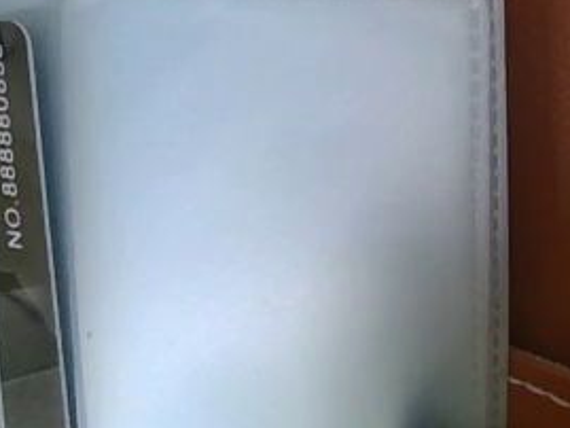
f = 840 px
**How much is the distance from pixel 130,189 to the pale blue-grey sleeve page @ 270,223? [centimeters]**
about 2.0 cm

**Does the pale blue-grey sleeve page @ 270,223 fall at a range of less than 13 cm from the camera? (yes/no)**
yes

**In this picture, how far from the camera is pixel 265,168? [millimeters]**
about 91 mm

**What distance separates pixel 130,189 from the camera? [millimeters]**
about 103 mm

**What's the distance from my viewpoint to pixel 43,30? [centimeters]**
about 10.7 cm

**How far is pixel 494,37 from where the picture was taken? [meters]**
about 0.075 m

